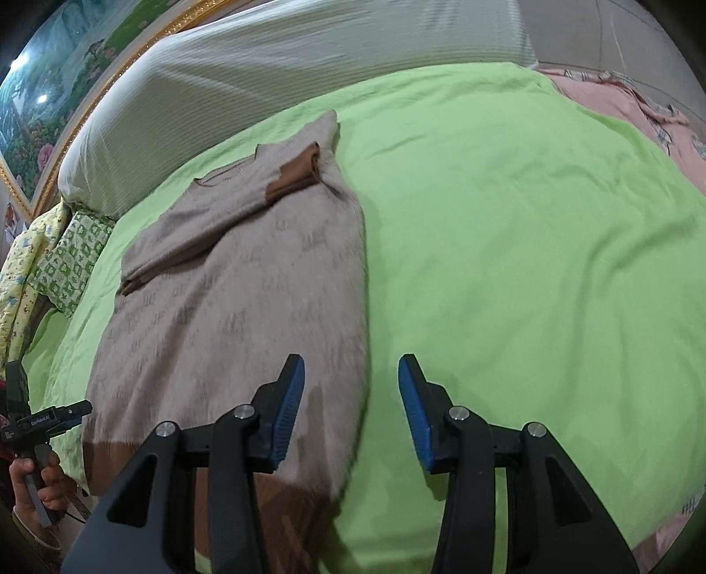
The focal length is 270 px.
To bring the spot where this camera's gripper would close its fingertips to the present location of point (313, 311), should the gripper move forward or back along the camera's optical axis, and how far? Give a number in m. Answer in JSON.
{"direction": "forward", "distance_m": 0.043}

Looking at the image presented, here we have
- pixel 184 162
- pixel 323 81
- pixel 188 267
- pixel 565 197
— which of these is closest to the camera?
pixel 565 197

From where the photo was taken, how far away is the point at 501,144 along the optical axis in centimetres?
22.7

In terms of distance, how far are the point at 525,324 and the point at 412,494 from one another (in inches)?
4.11

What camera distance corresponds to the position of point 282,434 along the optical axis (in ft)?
0.257

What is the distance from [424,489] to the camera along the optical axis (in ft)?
0.325

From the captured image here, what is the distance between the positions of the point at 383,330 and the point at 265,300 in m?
0.092

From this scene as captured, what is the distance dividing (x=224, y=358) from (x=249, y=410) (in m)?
0.119

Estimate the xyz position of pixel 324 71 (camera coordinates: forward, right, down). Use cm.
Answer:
(40.1, -5.4, -43.4)

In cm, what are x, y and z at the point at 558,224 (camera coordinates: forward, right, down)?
(15.1, 14.9, -5.0)

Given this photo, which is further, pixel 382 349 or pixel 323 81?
pixel 323 81

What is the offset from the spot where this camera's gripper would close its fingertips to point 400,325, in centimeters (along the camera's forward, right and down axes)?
(2.8, 2.7, -1.8)

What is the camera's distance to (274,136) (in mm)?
450

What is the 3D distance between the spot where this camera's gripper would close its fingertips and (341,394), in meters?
0.017

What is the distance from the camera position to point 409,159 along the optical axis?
26.2 cm

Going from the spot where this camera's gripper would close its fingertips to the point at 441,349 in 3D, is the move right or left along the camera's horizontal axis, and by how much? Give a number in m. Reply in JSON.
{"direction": "right", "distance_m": 0.047}

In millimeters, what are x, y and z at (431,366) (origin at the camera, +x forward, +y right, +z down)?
(136, 42, 38)

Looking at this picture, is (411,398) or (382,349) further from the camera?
(382,349)

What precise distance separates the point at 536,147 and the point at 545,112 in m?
0.133

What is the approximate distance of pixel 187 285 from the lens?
0.924ft

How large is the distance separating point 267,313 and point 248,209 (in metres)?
0.155

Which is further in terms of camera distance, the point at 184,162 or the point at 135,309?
the point at 184,162

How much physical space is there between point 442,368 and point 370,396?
0.132ft

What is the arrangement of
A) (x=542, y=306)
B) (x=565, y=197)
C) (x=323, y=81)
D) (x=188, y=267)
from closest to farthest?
(x=542, y=306) < (x=565, y=197) < (x=188, y=267) < (x=323, y=81)

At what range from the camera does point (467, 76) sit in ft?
1.170

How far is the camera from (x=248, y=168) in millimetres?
413

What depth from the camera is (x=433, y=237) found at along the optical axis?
0.189 metres
